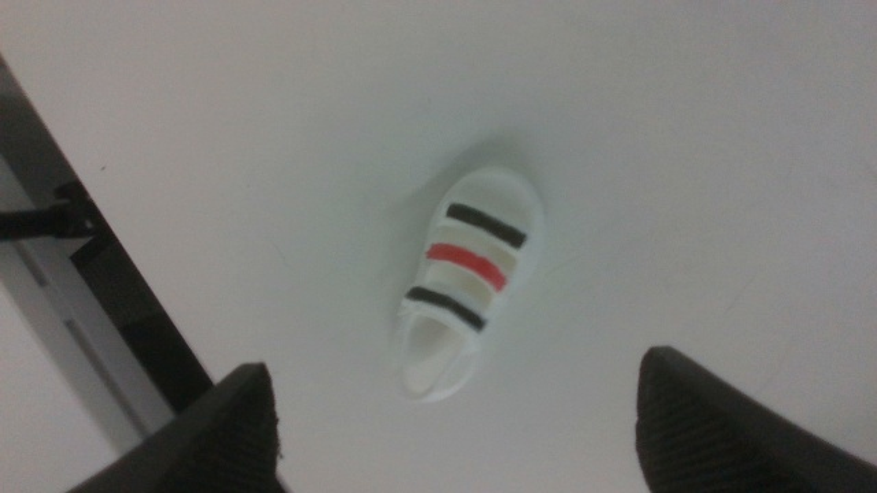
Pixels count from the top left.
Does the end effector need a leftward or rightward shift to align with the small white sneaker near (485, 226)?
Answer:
right
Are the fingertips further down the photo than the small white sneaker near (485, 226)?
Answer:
yes
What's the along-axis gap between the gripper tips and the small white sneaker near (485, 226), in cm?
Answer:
17.8 centimeters
